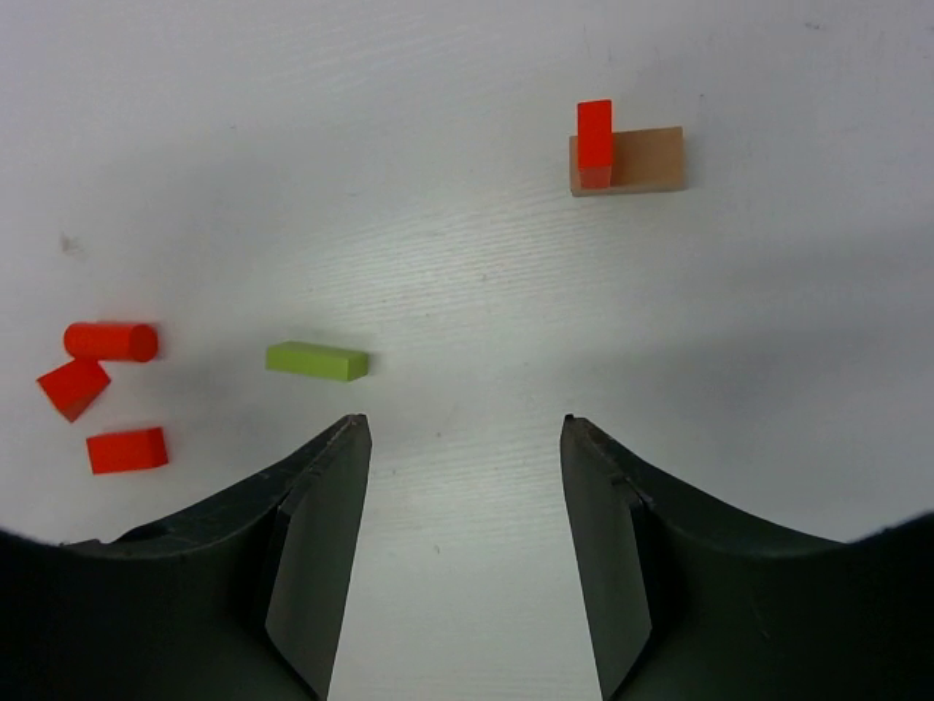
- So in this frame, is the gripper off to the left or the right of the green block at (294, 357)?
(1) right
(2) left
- 1
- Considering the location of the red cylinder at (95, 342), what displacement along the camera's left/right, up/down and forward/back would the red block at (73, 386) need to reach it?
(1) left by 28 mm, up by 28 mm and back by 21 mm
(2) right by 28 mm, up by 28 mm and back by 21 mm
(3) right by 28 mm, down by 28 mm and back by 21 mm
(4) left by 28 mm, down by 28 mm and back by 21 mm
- 2
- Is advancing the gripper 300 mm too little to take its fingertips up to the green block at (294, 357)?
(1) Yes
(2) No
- 2
